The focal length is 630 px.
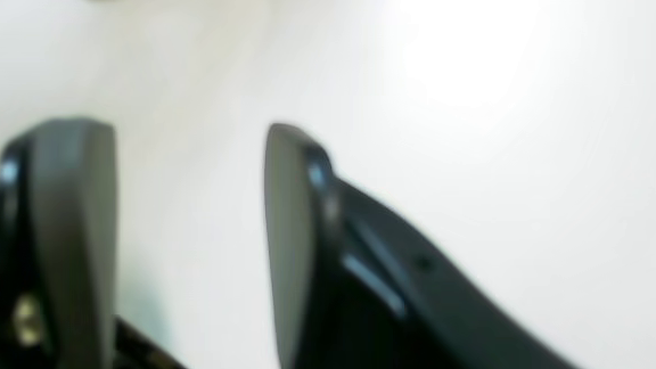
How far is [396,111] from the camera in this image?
6.83 inches

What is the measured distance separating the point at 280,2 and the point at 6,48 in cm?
9.7

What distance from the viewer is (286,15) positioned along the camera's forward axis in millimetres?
190

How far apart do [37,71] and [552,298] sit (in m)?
0.165

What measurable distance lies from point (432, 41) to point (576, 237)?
0.062 m

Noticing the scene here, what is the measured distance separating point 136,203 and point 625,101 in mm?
125

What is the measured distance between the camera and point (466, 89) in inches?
6.81

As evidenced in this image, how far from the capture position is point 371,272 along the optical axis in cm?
7.9

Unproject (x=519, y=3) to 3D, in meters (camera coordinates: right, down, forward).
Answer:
(0.048, -0.047, 0.180)

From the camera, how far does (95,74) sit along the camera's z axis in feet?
0.631

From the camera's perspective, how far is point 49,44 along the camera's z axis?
20.0 centimetres

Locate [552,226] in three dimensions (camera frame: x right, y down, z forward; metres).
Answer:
(0.049, 0.010, 0.157)

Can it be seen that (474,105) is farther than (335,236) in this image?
Yes

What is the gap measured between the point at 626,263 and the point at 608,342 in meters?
0.018

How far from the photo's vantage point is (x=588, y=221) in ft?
0.513

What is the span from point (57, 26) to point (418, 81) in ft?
0.396

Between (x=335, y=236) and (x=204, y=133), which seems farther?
(x=204, y=133)

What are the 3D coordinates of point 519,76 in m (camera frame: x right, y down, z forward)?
(0.046, -0.027, 0.172)

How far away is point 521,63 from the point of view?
0.569 ft

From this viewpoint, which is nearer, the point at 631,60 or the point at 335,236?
the point at 335,236

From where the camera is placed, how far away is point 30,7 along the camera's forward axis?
208mm
